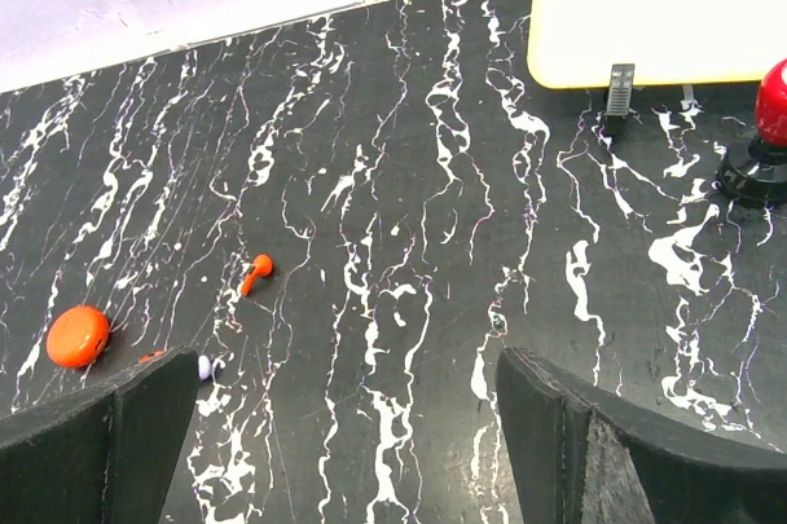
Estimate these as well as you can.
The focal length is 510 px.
### Give me the side offset to the small red-topped stand located at (753, 164), measured from the fingertips. Answer in inches.
Approximately 8.5 inches to the right.

### how far forward must the claw go to be level with the small red-topped stand located at (753, 164)
Answer in inches.
The small red-topped stand located at (753, 164): 5.6 inches.

